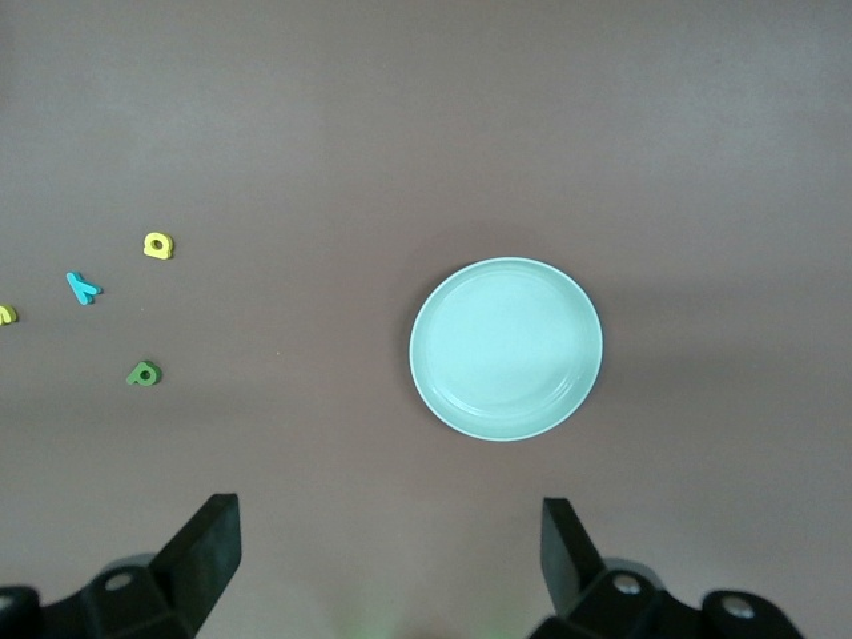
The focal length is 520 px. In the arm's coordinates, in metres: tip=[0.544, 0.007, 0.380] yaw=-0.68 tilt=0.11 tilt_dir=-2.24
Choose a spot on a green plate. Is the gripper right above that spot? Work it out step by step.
Green plate: at (506, 349)
Where the gripper would land: (414, 296)
Error right in the image ≈ 0.096 m
Error up in the image ≈ -0.056 m
Image right, in the arm's axes = (cos(yaw), sin(yaw)) = (cos(-0.68), sin(-0.68)) = (0.778, -0.629)
Image up, in the arm's axes = (-sin(yaw), cos(yaw)) = (0.629, 0.778)
Move = error right · image right + error up · image up = 0.096 · (0.778, -0.629) + (-0.056) · (0.629, 0.778) = (0.039, -0.104) m
Target = tip + move = (0.544, 0.007) + (0.039, -0.104) = (0.583, -0.097) m
Length of the move = √(0.039² + (-0.104)²) = 0.111 m
Lined up (within 0.02 m)? 0.111 ≥ 0.02, so no
